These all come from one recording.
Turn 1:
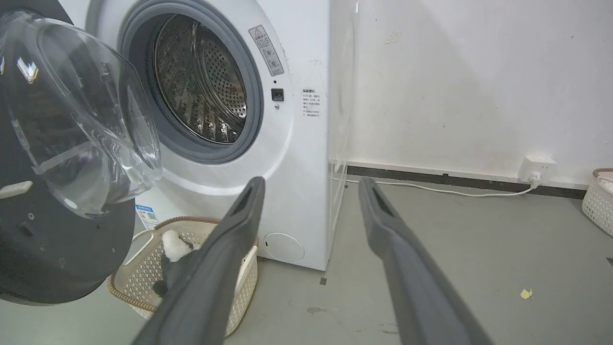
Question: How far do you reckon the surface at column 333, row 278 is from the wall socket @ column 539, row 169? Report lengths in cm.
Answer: 82.3

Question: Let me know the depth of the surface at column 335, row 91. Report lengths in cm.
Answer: 43.8

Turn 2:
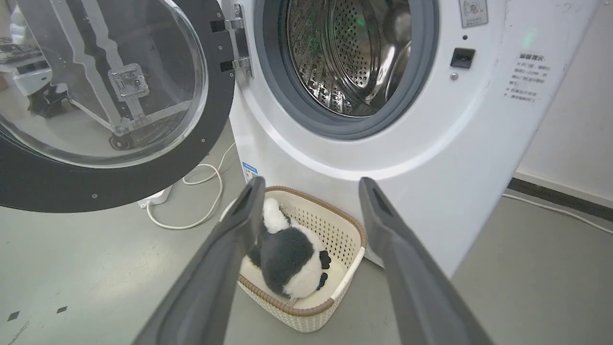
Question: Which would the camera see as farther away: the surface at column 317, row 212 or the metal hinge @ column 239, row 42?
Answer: surface at column 317, row 212

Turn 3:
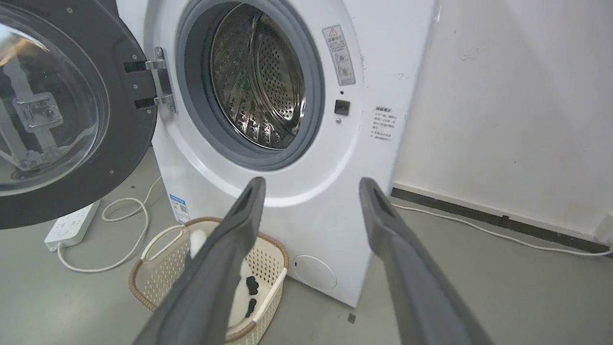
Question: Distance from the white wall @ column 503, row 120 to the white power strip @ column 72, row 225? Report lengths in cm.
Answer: 138.9

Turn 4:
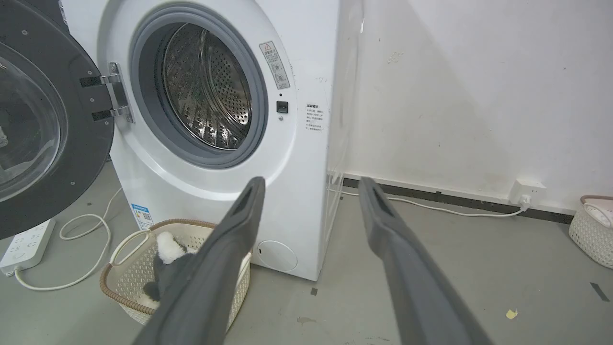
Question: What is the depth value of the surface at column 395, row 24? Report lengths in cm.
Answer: 74.8

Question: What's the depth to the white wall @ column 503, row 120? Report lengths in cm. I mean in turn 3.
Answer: 68.1

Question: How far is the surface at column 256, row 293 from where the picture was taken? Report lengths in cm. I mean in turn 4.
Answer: 61.5

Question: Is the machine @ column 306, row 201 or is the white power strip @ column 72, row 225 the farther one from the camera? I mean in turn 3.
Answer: white power strip

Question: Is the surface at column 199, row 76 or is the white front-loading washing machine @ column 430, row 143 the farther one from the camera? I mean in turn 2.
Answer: surface at column 199, row 76

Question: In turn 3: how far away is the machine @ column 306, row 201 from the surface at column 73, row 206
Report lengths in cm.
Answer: 48.3

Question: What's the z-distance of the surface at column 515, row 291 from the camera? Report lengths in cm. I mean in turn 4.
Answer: 62.2

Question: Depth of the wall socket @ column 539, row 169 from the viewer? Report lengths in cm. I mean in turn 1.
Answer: 79.5

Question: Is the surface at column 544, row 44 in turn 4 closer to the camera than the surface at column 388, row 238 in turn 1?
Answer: No.

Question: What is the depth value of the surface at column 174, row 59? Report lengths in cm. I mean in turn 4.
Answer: 57.4

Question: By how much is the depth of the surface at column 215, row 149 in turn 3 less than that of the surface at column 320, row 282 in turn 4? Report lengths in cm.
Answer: 10.5

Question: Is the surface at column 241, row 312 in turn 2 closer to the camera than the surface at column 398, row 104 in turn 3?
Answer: No.

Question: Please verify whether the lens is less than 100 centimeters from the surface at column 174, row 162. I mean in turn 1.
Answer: Yes.

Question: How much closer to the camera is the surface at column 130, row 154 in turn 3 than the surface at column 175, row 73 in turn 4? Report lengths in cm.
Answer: 9.4

